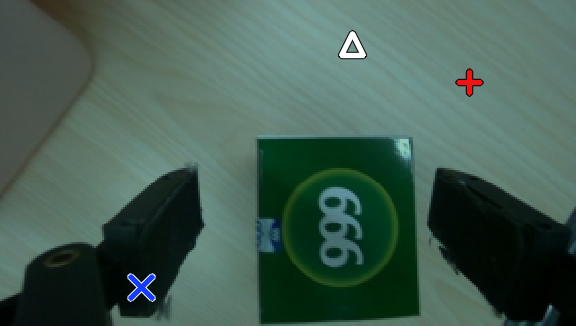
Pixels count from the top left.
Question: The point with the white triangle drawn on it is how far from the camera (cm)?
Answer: 21.9cm

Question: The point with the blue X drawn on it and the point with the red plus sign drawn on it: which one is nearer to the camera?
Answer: The point with the blue X drawn on it

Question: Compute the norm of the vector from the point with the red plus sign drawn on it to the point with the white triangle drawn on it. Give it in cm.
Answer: 9.4cm

